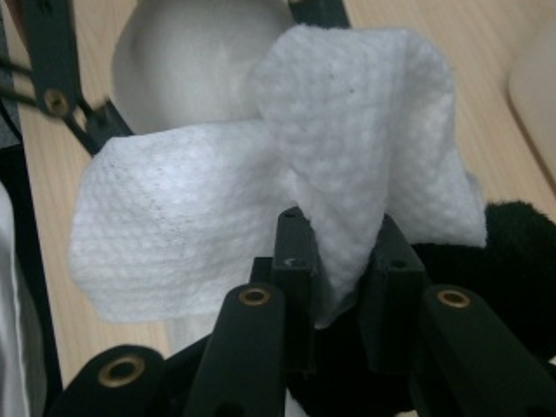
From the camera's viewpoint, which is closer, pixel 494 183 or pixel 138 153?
pixel 138 153

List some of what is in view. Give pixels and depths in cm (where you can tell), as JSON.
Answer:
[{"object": "black ear", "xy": [525, 268]}, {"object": "white wipe", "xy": [186, 226], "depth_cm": 9.0}]

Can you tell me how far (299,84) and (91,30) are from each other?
11.80 inches

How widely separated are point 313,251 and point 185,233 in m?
0.032

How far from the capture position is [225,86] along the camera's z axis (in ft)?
0.353

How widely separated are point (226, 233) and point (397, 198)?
0.043 meters

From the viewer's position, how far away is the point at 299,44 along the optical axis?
7.1 centimetres

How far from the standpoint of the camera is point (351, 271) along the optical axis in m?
0.084

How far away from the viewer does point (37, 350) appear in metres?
0.305

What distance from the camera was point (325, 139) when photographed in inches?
2.89

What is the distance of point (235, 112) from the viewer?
110 mm

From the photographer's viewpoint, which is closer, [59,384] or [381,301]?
[381,301]

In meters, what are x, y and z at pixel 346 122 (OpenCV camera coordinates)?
(0.013, -0.017, 0.072)

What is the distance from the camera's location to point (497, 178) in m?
0.259

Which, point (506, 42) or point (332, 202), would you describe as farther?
point (506, 42)

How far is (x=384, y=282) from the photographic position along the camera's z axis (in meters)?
0.072

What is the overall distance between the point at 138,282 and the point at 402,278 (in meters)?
0.062

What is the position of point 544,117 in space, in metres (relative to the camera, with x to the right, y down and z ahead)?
(0.176, -0.060, 0.240)
